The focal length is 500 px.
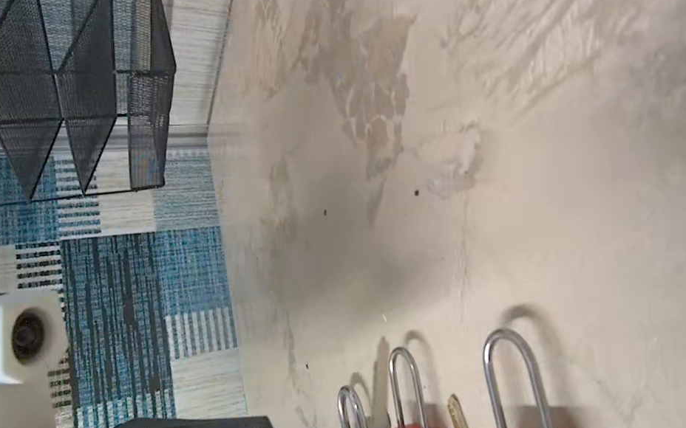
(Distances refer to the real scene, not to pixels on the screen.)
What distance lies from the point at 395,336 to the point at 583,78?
0.179m

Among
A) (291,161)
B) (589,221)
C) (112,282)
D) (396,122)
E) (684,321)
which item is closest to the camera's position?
(684,321)

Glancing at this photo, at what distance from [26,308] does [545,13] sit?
225 mm

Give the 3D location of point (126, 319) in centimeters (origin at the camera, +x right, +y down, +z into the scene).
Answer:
(-35.2, 16.4, 83.7)

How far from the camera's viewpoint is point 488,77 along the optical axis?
0.198 metres

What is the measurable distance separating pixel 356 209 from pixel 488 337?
15.0 cm

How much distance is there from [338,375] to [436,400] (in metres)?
0.143

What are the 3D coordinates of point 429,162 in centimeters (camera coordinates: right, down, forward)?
(4.3, -2.3, 24.3)

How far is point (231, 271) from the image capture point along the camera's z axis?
78.8cm

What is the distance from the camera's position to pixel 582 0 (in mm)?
155

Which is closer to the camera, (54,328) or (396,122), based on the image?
(54,328)

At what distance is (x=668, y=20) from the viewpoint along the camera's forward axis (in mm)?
130

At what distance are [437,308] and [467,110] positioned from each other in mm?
92

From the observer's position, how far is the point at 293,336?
49.4 centimetres

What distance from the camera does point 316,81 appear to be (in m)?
0.374

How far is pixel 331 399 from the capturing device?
40.5cm

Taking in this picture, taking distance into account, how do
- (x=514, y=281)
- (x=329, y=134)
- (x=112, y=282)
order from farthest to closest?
(x=112, y=282)
(x=329, y=134)
(x=514, y=281)

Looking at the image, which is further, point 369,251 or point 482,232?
point 369,251

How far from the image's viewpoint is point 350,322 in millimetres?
353

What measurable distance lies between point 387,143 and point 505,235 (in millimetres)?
104

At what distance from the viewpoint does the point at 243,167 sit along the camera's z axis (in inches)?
24.88

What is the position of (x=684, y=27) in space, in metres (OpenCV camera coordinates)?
(0.089, -0.045, 0.127)

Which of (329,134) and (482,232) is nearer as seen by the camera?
(482,232)
